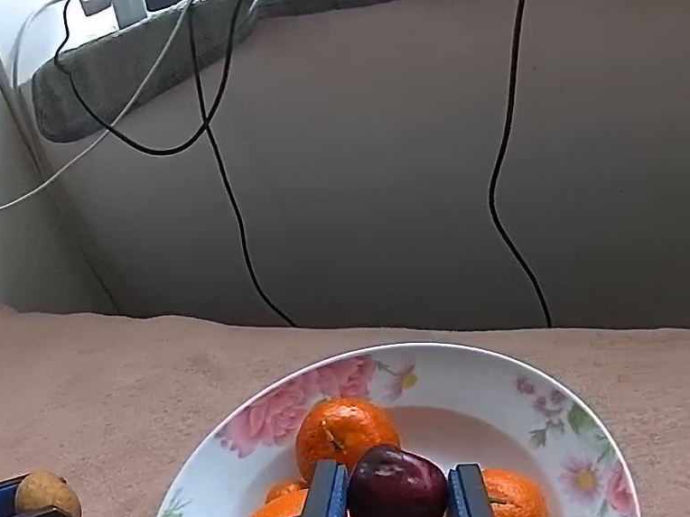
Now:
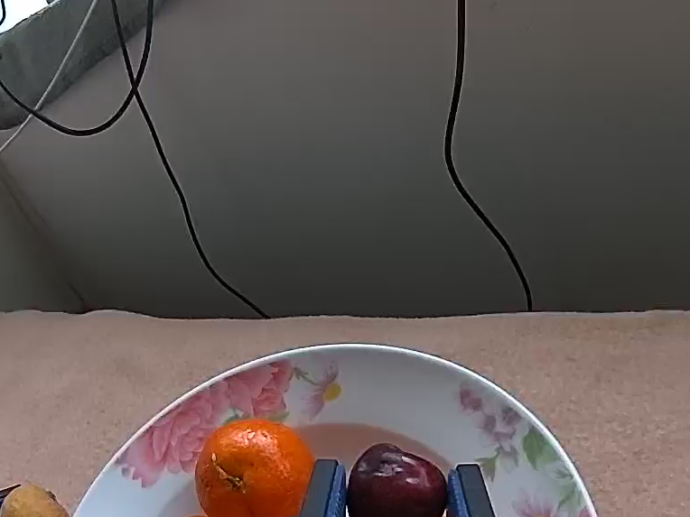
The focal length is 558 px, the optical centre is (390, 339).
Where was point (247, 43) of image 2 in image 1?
[317, 85]
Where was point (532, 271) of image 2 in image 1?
[550, 293]
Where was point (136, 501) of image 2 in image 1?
[233, 469]
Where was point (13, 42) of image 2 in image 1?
[82, 60]
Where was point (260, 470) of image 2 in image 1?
[360, 435]
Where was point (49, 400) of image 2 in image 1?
[122, 390]
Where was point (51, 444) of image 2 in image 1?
[127, 429]
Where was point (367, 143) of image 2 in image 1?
[418, 181]
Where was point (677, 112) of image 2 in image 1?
[687, 165]
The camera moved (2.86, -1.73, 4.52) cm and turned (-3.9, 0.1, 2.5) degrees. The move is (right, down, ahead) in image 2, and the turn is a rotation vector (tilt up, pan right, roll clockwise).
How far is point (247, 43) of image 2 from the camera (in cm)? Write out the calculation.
Match in image 1: (317, 85)
Lens distortion: too large to triangulate
Depth by eye ~ 30.3 cm
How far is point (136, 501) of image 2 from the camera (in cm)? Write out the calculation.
Match in image 1: (233, 469)
Lens distortion: too large to triangulate
Depth by eye ~ 18.3 cm
